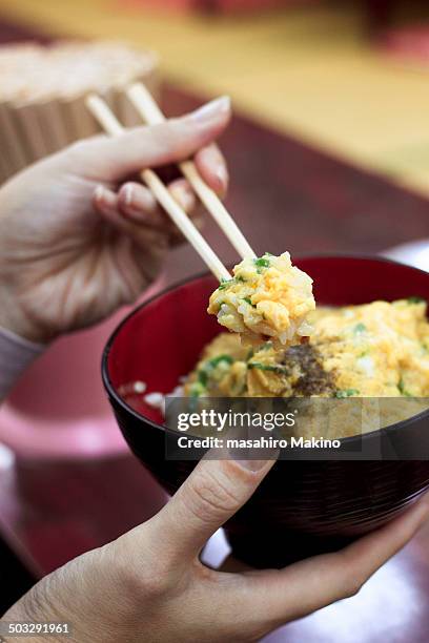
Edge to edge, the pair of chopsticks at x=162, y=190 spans 2.1 cm.
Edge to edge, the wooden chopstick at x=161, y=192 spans 0.6 cm.
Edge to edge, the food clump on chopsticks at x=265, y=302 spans 3.5 cm.
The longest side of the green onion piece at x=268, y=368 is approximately 1.5 cm.
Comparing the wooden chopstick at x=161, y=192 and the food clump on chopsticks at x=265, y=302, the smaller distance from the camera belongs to the food clump on chopsticks.
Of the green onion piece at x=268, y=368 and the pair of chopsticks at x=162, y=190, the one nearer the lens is the green onion piece.
